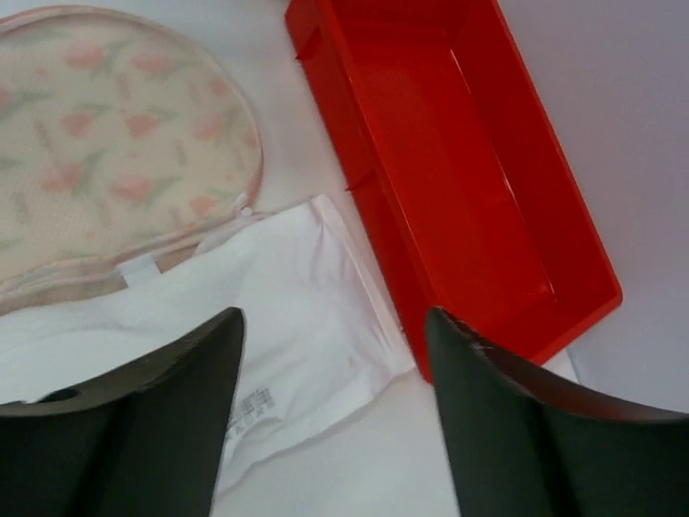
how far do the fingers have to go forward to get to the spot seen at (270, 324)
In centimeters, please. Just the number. 9.7
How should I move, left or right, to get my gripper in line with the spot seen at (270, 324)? left
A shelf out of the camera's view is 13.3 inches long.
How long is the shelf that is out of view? 13.3 inches
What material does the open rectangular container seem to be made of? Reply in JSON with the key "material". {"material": "plastic"}
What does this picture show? Two dark gripper fingers are above a white surface holding a folded white cloth, a rounded cream item with a floral print, and an empty red bin.
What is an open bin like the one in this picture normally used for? Holding or storing things
